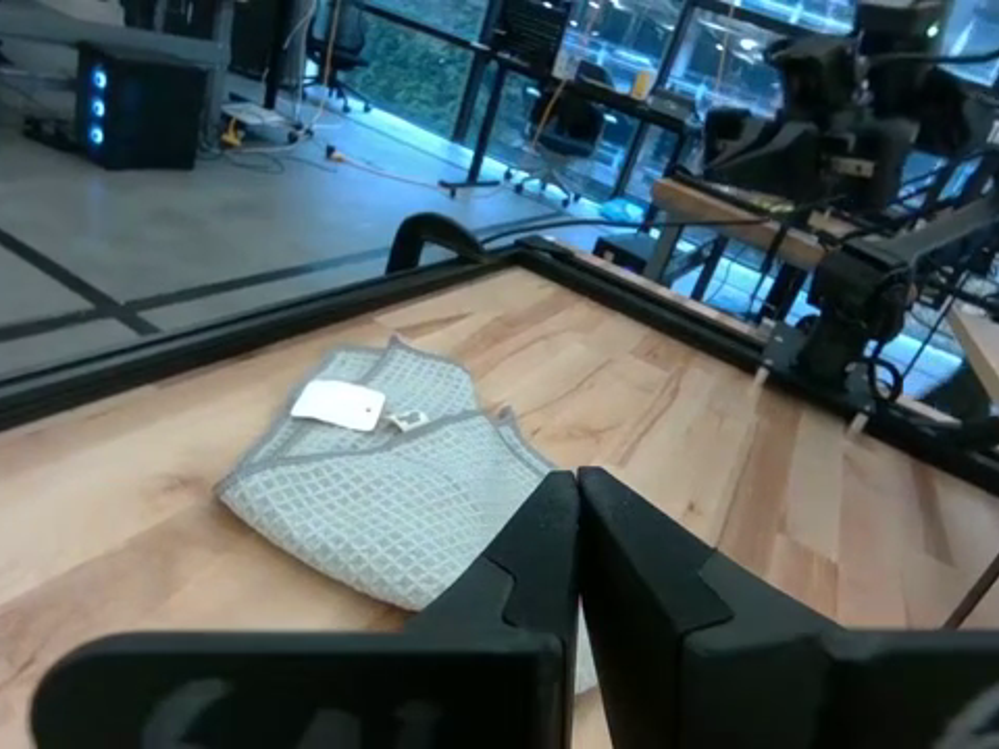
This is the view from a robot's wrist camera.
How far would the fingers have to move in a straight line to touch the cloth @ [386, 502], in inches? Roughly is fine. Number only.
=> 9
